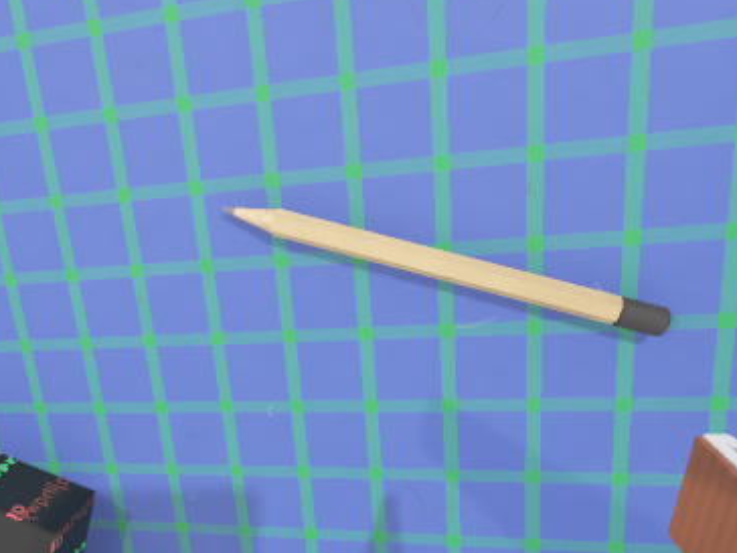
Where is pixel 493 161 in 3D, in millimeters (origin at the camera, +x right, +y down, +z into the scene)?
(36, -34, 192)

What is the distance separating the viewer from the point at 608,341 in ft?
0.658

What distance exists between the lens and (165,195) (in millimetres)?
203

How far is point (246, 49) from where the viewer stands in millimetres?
191

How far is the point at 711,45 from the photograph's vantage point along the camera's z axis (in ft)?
0.597

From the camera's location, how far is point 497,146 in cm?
19.1

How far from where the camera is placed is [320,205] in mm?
199

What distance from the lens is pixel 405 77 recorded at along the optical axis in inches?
7.45

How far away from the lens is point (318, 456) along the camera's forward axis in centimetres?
21.8

